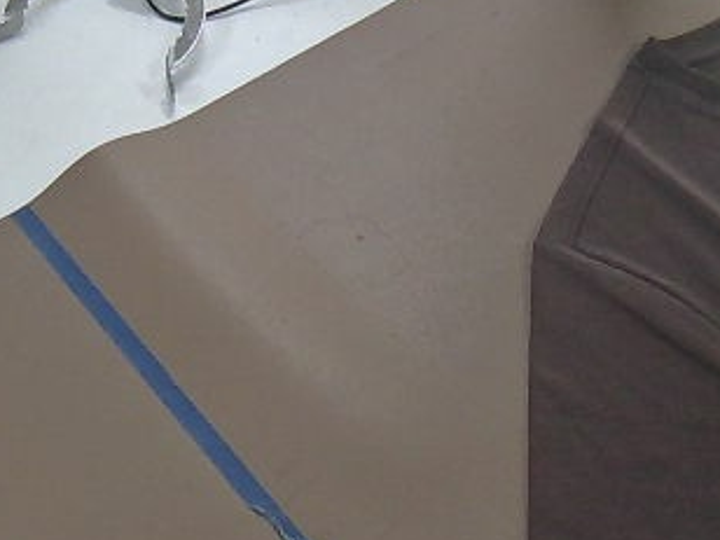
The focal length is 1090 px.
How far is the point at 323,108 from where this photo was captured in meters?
0.575

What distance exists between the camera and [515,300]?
508 millimetres

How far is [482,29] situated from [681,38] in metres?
0.105

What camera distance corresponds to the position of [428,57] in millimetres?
600

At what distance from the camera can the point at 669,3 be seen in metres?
0.633

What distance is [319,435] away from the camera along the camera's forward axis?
460 millimetres

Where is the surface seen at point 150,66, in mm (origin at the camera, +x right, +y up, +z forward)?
(-140, 135, 736)

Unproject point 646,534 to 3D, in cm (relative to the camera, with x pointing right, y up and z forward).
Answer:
(11.5, -10.7, 44.1)

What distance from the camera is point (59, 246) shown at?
51.4cm

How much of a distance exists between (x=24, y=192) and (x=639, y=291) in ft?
1.222

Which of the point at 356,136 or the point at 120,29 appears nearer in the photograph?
the point at 356,136

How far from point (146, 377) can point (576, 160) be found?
0.791 feet

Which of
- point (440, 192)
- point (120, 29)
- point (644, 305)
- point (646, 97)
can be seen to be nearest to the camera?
point (644, 305)

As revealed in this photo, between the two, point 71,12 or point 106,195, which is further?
point 71,12

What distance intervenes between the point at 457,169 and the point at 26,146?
29.3 centimetres

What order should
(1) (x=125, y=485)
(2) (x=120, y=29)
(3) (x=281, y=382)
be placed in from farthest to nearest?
1. (2) (x=120, y=29)
2. (3) (x=281, y=382)
3. (1) (x=125, y=485)

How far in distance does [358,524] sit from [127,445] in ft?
0.342

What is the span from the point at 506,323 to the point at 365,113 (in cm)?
14.3

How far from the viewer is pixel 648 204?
0.544 m

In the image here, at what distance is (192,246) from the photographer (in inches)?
20.38

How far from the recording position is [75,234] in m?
0.518

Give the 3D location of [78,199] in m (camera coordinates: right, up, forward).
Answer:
(-0.138, 0.035, 0.531)

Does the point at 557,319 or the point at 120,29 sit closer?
the point at 557,319
